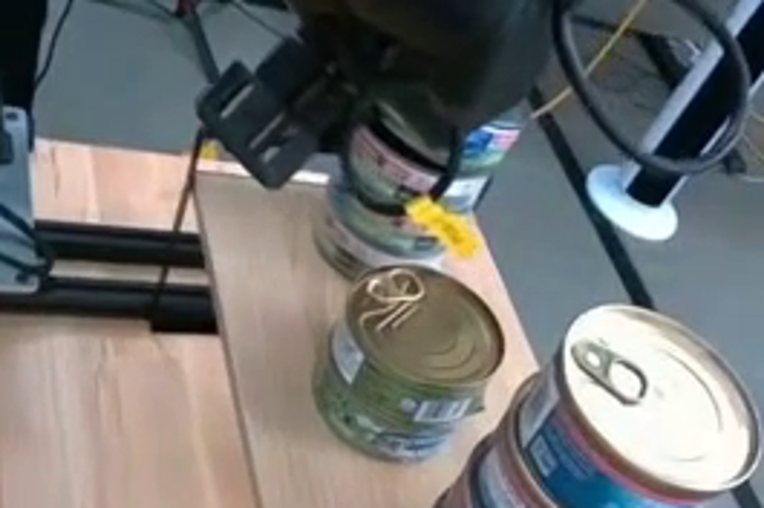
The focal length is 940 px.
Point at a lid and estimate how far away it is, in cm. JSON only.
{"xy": [655, 391], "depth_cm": 35.4}
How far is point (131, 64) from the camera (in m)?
2.26
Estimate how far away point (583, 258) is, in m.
2.51
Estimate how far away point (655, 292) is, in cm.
253.3
